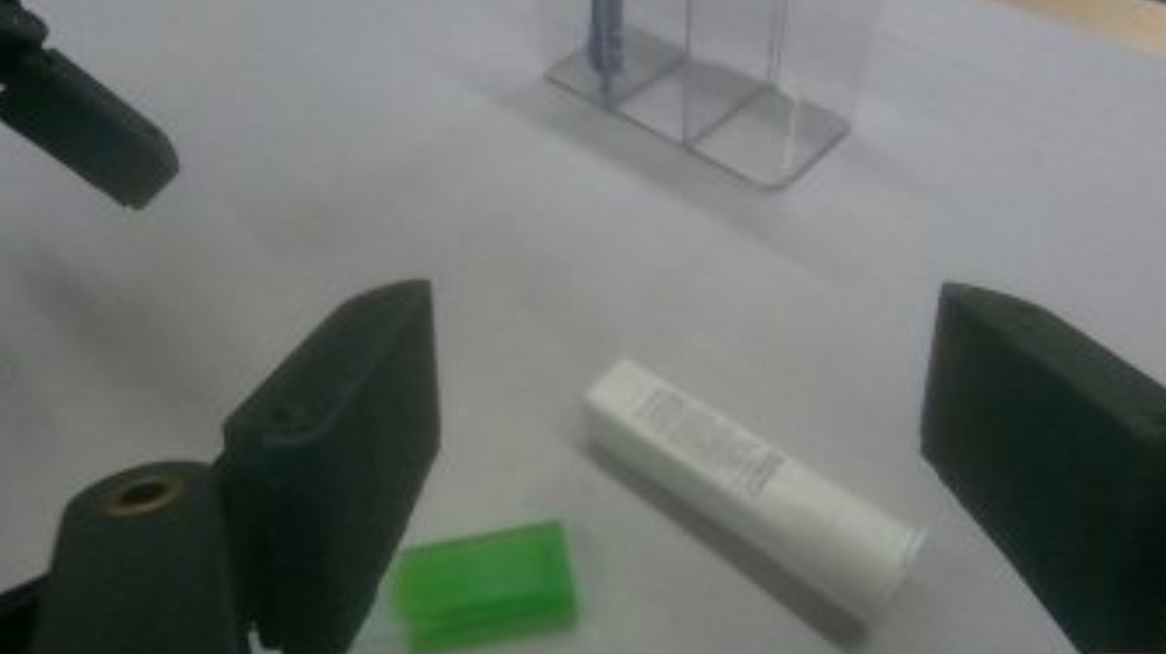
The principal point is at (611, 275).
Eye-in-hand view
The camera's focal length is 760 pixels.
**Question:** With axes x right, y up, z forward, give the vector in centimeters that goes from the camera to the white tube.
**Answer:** (5.2, -6.0, 16.9)

